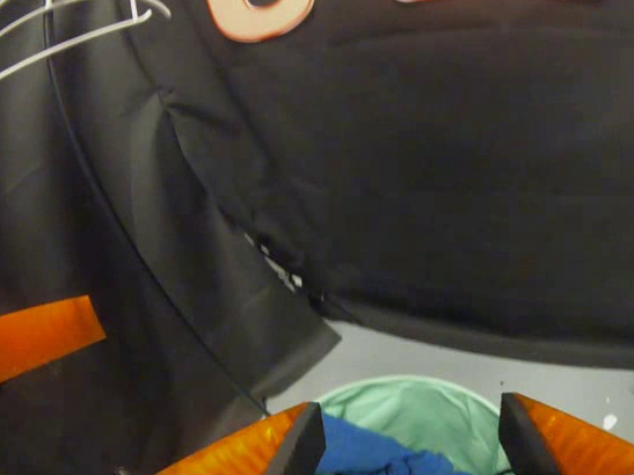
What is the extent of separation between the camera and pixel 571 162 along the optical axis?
22.42 inches

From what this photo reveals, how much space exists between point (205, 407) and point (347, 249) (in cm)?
71.0

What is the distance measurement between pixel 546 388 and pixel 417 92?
94.2 centimetres

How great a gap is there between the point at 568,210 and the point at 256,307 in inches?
34.21

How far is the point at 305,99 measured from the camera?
76.4 centimetres

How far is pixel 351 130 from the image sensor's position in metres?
0.762

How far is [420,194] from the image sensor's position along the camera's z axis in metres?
0.783

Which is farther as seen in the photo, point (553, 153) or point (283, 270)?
point (283, 270)

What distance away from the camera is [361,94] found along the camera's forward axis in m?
0.701

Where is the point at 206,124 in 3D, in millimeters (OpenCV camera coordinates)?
(-323, -354, 976)

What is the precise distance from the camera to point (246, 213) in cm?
108.6

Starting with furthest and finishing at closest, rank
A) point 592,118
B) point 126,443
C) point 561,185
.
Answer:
point 126,443, point 561,185, point 592,118

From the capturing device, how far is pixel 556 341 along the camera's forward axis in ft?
2.805

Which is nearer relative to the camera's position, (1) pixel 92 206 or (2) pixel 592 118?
(2) pixel 592 118

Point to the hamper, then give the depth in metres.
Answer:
[444,403], 0.564 metres

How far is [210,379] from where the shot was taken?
102.6 cm

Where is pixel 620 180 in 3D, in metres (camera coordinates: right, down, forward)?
(0.573, -0.137, 0.532)

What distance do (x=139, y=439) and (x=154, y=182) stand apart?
0.826m
